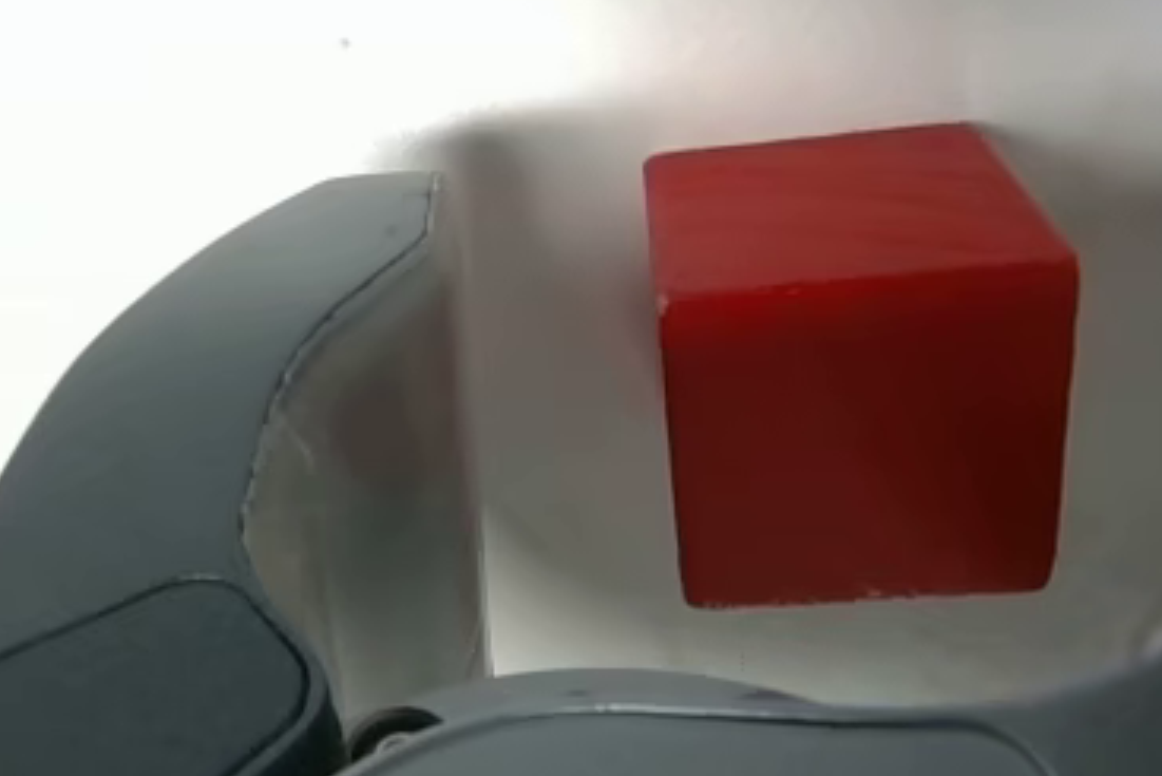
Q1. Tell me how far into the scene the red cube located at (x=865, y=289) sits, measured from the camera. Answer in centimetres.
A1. It's roughly 11.9 centimetres from the lens.

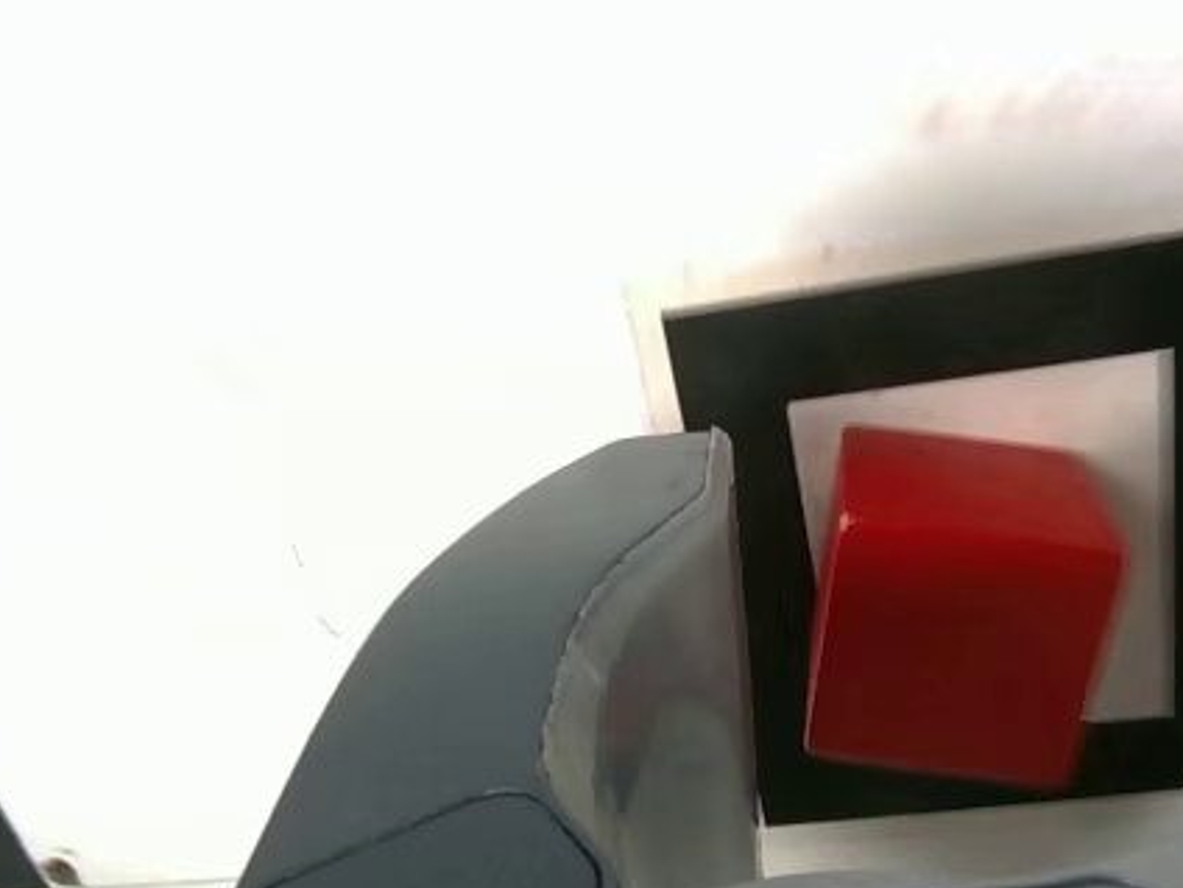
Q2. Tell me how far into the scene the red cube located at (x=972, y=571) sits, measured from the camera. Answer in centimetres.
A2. It's roughly 15.3 centimetres from the lens.

